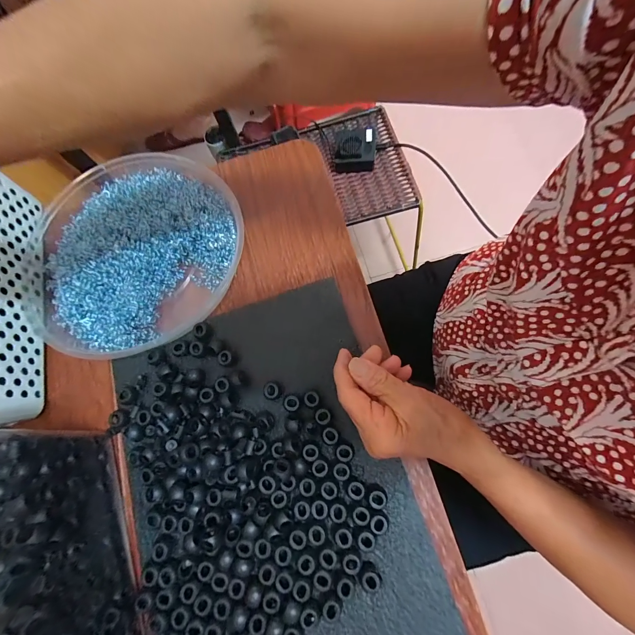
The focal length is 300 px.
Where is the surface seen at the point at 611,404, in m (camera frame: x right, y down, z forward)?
(0.197, 0.059, 0.202)

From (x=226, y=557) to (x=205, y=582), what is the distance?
2.5 cm

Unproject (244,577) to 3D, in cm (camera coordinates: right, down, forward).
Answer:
(-6.0, 21.3, 24.6)

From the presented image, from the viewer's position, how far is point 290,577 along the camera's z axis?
0.244m

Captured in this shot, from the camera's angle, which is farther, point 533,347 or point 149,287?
point 149,287

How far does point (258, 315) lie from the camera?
31.9 centimetres

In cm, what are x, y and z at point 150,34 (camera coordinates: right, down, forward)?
(-7.8, -13.3, 14.1)

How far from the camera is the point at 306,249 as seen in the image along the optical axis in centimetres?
34.5

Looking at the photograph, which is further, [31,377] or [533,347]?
[31,377]

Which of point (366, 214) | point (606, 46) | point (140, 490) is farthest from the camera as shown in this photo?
point (366, 214)

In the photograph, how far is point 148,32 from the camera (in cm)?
14.0

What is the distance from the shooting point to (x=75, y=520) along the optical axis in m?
0.228

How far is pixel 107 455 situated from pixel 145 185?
28.2cm

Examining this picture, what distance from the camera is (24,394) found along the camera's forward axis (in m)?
0.294

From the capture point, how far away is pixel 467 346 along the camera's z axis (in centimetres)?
32.7

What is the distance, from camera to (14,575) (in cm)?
19.5

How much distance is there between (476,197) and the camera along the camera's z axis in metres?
0.588

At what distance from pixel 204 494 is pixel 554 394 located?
0.292 meters

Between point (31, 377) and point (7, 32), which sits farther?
point (31, 377)

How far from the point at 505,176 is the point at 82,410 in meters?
0.692

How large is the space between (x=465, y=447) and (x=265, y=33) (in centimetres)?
28.0

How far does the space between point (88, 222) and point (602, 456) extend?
0.490m

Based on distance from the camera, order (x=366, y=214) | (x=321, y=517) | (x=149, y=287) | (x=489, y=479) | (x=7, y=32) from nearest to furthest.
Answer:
(x=7, y=32) → (x=489, y=479) → (x=321, y=517) → (x=149, y=287) → (x=366, y=214)
